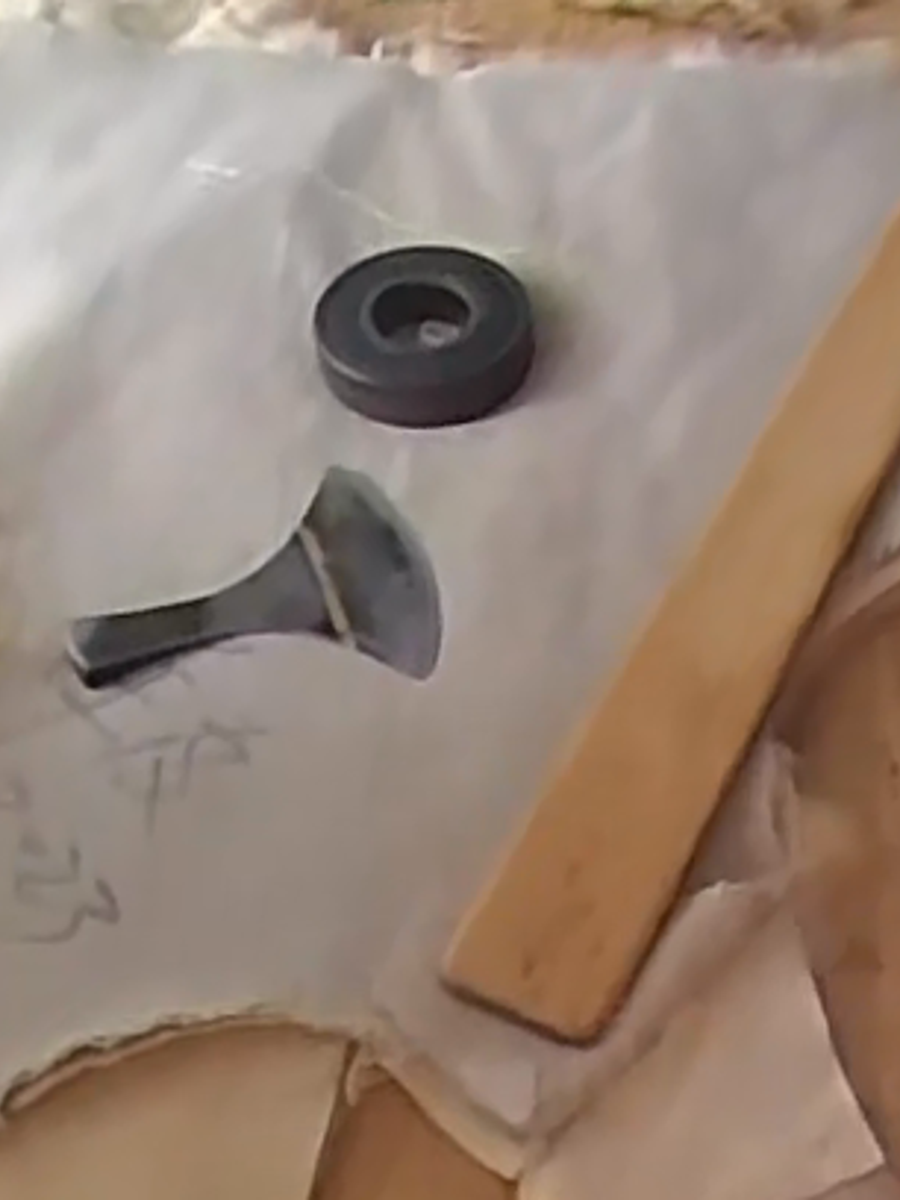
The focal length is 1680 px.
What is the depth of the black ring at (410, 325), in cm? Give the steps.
Edges: (314, 336), (534, 336)
Actual size ≈ 9.1 cm
Size in pixels = 534 - 314 = 220 px
Distance from the camera = focal length × actual size / size in pixels = 1680 × 9.1 / 220 = 69.5 cm
